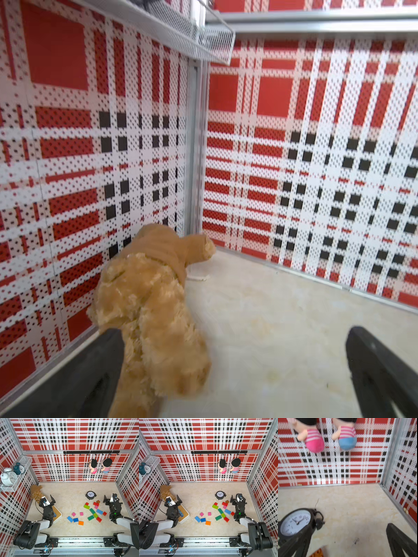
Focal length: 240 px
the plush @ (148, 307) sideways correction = Left 0.095 metres.
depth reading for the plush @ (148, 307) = 0.266 metres.
